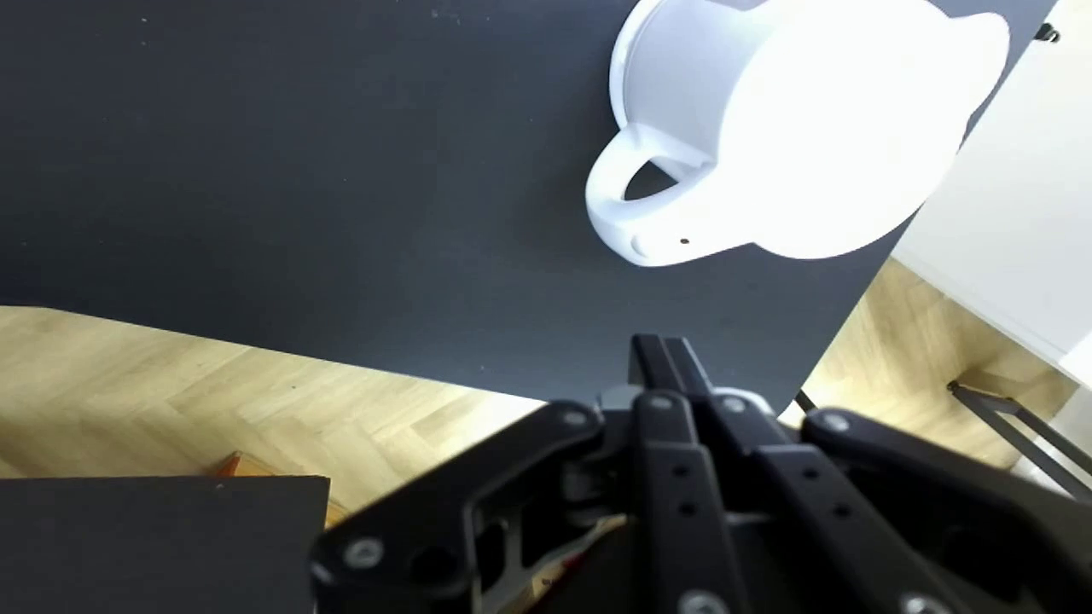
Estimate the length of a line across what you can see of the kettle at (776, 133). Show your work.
True size ≈ 18.9 cm
Edges: (617, 133), (964, 133)
Apparent size = 964 − 617 = 347 px
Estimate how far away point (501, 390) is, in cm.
54.9
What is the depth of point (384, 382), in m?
1.426
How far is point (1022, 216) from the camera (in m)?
1.105
